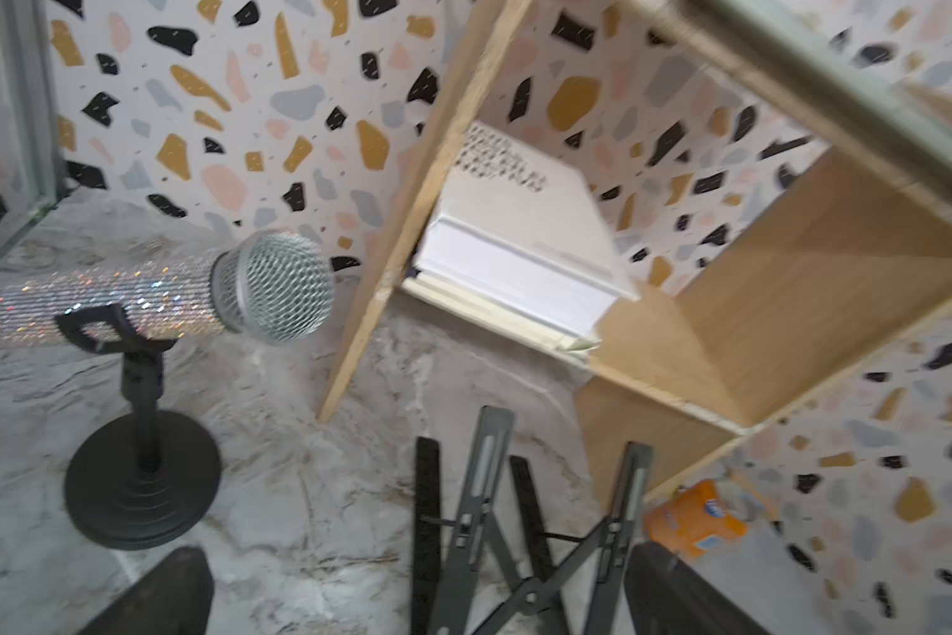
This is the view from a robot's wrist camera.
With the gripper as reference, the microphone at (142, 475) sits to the left.
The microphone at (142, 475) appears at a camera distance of 34.2 centimetres.
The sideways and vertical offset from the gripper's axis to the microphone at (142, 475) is 22.6 centimetres to the left and 16.6 centimetres down.
